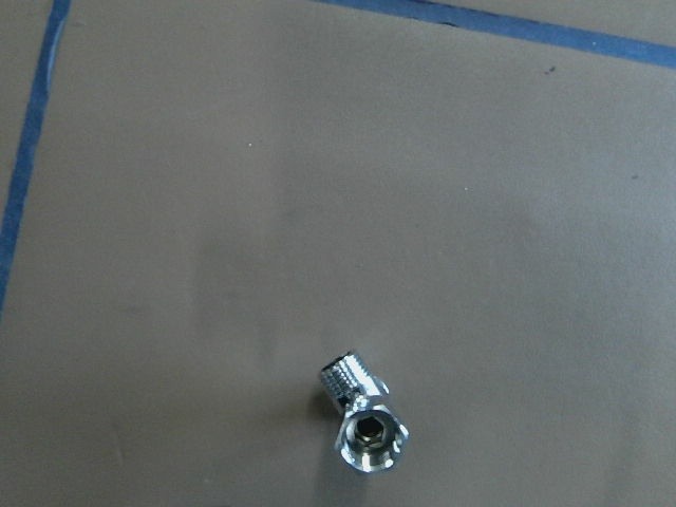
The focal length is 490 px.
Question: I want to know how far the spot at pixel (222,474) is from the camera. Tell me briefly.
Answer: Around 237 mm.

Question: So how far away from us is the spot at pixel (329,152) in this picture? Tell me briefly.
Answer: Depth: 237 mm.

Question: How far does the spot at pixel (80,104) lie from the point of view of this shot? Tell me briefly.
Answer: It's about 240 mm away.

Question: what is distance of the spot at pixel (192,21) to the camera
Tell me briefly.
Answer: Looks like 239 mm.

